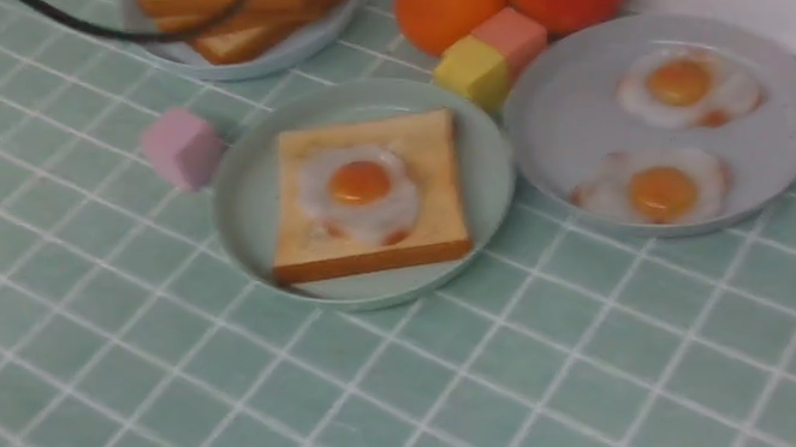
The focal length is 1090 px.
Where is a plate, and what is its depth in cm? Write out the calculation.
Position in the image: (363, 100)
Endpoints: (219, 234), (512, 157)
Size in the image = √((512 − 219)² + (234 − 157)²) = 303 px
Real size ≈ 18.4 cm
Depth = focal length × real size ÷ size in the image = 1090 × 18.4 ÷ 303 = 66.2 cm
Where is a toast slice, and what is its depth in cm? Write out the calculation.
Position in the image: (321, 256)
Endpoints: (280, 209), (459, 183)
Size in the image = √((459 − 280)² + (209 − 183)²) = 181 px
Real size ≈ 10.9 cm
Depth = focal length × real size ÷ size in the image = 1090 × 10.9 ÷ 181 = 65.6 cm
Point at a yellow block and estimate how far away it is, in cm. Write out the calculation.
Position in the image: (476, 70)
Endpoints: (444, 54), (509, 88)
Size in the image = √((509 − 444)² + (88 − 54)²) = 73 px
Real size ≈ 4.7 cm
Depth = focal length × real size ÷ size in the image = 1090 × 4.7 ÷ 73 = 70.2 cm
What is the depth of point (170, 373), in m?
0.62
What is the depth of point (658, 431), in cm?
55.3
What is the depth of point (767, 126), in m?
0.67
